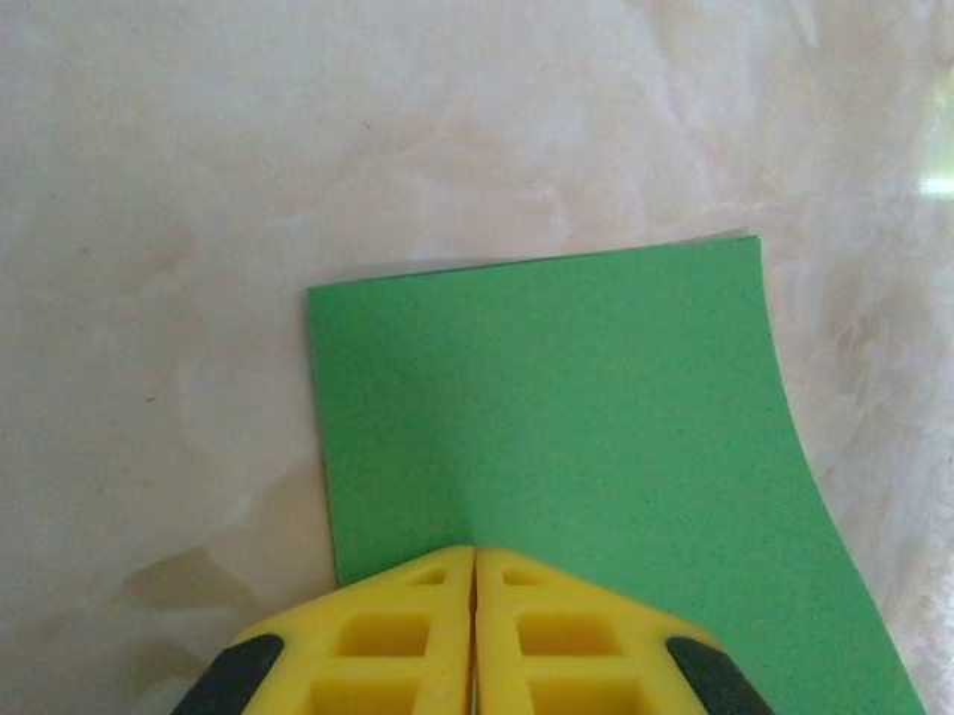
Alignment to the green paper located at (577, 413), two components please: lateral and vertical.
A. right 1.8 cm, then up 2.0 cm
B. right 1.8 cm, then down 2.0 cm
A. right 1.8 cm, then up 2.0 cm
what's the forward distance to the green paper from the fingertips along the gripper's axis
1.7 cm
